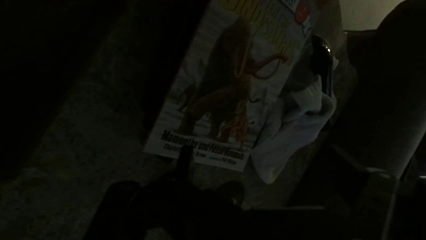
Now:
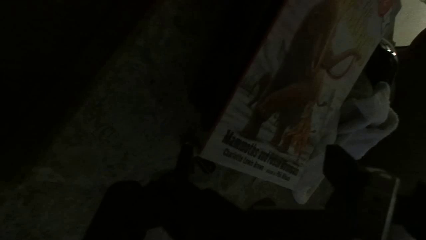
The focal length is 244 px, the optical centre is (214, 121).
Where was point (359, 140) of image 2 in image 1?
[305, 125]
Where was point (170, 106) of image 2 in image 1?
[126, 113]
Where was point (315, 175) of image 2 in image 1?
[276, 157]
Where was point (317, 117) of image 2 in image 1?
[253, 111]
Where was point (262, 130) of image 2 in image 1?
[196, 127]
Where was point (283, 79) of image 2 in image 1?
[208, 87]
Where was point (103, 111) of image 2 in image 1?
[70, 123]
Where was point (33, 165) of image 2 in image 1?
[23, 166]
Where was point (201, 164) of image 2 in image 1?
[160, 156]
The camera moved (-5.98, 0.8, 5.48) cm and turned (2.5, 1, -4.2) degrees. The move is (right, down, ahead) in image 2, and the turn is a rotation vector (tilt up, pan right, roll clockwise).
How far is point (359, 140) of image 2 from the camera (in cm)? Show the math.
Same point in image 1: (305, 125)
Lens distortion: small
Without the rotation = (305, 125) rotated by (-2.5, -1, 4.2) degrees = (299, 142)
Disparity in x = 299 - 359 = -60 px
Pixels from centre = 299 - 214 = 85 px
Depth = (focal length * move right - pixels from centre * move ahead) / disparity = (244 * (-5.98) - 85 * 5.48) / (-60) = (-1459.12 - 465.8) / (-60) = -1924.92 / (-60) = 32.1 cm
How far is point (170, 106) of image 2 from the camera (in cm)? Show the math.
Same point in image 1: (126, 113)
Lens distortion: small
Without the rotation = (126, 113) rotated by (-2.5, -1, 4.2) degrees = (122, 117)
Disparity in x = 122 - 170 = -48 px
Pixels from centre = 122 - 214 = -92 px
Depth = (focal length * move right - pixels from centre * move ahead) / disparity = (244 * (-5.98) - (-92) * 5.48) / (-48) = (-1459.12 - (-504.16)) / (-48) = -954.96 / (-48) = 19.9 cm
